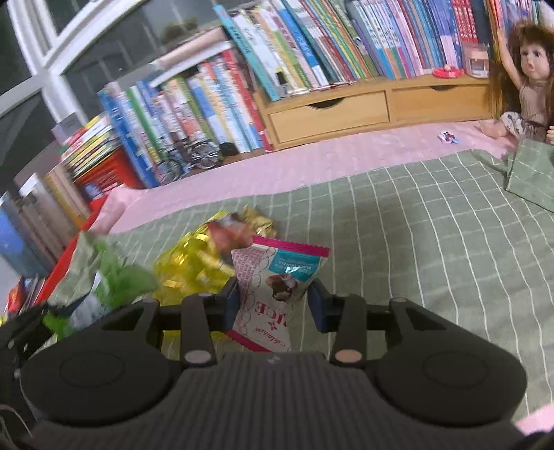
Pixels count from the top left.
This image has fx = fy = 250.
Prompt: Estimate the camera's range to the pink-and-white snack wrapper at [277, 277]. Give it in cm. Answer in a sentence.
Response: The camera is separated from the pink-and-white snack wrapper at [277, 277] by 12.9 centimetres.

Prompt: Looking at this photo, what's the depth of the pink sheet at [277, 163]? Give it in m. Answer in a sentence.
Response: The range from the camera to the pink sheet at [277, 163] is 0.471 metres.

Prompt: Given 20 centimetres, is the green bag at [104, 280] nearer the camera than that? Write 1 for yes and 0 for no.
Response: 1

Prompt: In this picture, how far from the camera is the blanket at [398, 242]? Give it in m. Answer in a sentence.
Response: The distance between the lens and the blanket at [398, 242] is 0.250 metres.

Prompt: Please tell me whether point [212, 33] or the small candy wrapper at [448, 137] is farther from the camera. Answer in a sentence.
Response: Of point [212, 33] and the small candy wrapper at [448, 137], the one farther from the camera is point [212, 33].

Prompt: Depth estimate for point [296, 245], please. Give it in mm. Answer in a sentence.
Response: The distance between the lens and point [296, 245] is 137 millimetres.

